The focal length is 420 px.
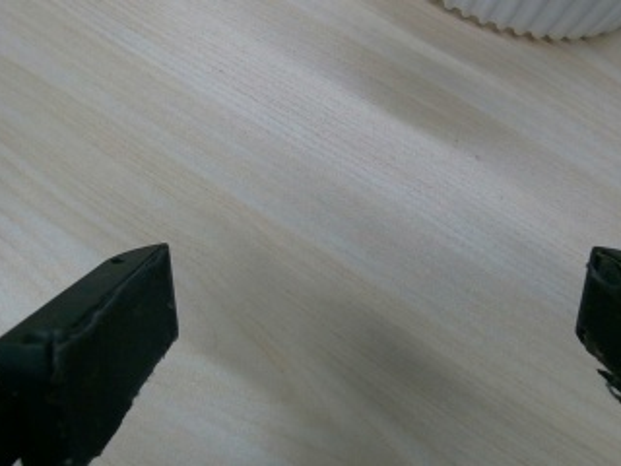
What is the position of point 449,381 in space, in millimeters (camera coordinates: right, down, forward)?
(47, 50, 138)

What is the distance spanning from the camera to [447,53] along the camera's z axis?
0.547 ft

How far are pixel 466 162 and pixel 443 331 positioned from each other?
0.208 feet

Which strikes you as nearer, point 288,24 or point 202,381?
point 202,381

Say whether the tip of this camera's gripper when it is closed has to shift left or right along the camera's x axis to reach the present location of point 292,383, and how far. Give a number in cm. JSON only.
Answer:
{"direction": "left", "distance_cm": 2.2}

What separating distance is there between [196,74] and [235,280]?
83mm

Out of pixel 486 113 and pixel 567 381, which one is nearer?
pixel 567 381

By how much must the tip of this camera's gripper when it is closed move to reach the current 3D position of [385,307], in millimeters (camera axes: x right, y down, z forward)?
(10, 19, 33)

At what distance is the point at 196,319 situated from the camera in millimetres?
147

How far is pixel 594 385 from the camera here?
0.446 feet

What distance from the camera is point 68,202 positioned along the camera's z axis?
0.16 metres

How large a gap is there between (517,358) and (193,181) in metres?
0.13

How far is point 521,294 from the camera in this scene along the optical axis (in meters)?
0.14

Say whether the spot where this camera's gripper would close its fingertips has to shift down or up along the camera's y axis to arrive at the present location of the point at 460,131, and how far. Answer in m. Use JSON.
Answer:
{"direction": "up", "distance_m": 0.046}

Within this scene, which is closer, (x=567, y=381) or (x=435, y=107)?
(x=567, y=381)

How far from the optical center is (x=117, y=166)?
160 millimetres

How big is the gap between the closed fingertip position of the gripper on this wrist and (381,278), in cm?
3.8

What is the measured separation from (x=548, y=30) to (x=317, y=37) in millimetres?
91

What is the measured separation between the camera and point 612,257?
75 mm

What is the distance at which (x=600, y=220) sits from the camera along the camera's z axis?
0.15 metres

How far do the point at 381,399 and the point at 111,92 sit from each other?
5.97 inches

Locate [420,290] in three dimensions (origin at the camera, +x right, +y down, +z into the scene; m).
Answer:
(0.039, 0.020, 0.146)

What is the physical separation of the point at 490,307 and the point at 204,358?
9.9 centimetres

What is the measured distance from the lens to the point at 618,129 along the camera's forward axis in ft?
0.51

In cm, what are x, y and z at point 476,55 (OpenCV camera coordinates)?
(6.7, -7.2, 16.6)
